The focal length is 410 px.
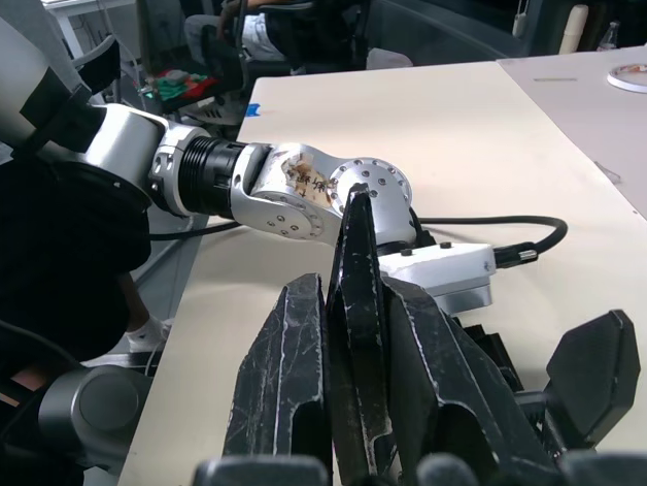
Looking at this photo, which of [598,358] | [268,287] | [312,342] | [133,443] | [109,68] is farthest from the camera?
[109,68]

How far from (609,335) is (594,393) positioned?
22mm

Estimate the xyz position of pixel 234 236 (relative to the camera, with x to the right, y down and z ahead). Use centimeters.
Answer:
(-8.2, -0.6, 37.7)

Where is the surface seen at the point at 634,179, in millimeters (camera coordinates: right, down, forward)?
(313, -64, 400)

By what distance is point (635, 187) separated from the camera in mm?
389

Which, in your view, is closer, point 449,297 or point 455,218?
point 449,297

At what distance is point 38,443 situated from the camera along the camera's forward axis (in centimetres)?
36.5

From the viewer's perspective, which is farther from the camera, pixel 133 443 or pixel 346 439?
pixel 133 443

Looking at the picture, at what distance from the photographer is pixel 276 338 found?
6.8 cm

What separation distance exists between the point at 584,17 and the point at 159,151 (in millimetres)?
1491

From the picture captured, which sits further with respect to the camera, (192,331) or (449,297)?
(192,331)

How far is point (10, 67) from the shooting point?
0.751ft

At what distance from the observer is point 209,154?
286mm

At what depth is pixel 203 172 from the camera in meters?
0.284

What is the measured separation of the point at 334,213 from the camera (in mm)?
269

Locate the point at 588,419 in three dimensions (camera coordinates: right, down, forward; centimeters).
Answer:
(9.1, 6.1, 13.7)

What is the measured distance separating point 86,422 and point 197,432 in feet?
0.606

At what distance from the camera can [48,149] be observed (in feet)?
0.852

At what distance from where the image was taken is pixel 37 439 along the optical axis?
1.200 feet

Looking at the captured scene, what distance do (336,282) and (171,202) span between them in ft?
0.799

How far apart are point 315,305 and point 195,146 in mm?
246

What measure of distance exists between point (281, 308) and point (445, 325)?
3.0 centimetres

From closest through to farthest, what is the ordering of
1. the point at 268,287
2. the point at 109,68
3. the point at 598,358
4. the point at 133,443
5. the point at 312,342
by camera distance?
the point at 312,342
the point at 598,358
the point at 133,443
the point at 268,287
the point at 109,68
